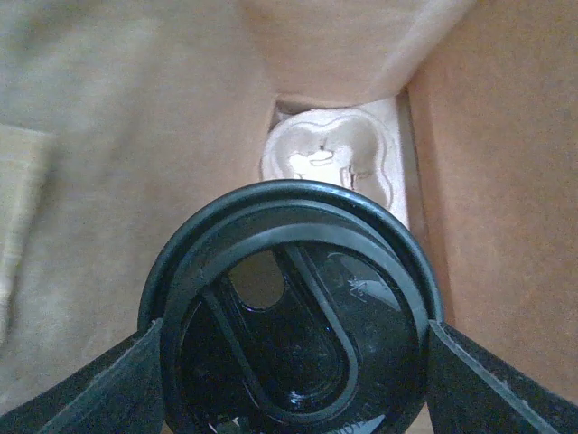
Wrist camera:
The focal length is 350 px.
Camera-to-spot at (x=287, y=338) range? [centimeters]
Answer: About 9.4 cm.
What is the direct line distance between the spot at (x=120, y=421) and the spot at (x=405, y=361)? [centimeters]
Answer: Close to 7.1 cm.
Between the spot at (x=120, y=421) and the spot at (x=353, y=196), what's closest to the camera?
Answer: The spot at (x=120, y=421), I think.
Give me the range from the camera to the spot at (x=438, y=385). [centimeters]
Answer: Maybe 8.9 cm.
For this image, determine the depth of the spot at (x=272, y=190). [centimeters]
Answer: I'd estimate 9.8 cm.
